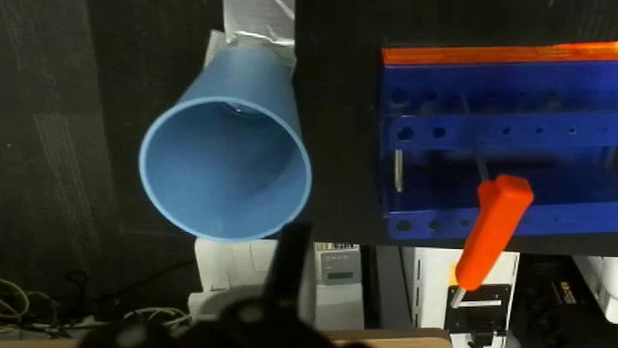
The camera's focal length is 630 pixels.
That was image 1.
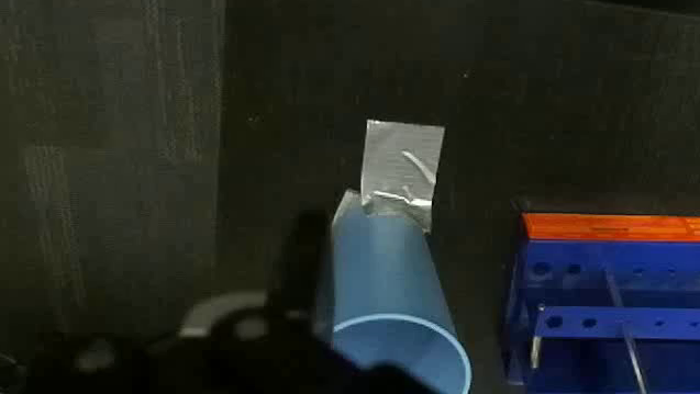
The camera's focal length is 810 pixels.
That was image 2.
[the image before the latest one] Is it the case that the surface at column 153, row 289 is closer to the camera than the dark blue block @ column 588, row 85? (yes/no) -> no
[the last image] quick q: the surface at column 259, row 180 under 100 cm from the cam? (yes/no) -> yes
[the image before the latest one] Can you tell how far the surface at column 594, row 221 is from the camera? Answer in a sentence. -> It's roughly 45.9 cm from the lens.
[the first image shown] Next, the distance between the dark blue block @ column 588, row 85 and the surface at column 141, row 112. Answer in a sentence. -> They're about 34.0 cm apart.
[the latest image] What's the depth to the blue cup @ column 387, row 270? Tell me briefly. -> About 46.1 cm from the camera.
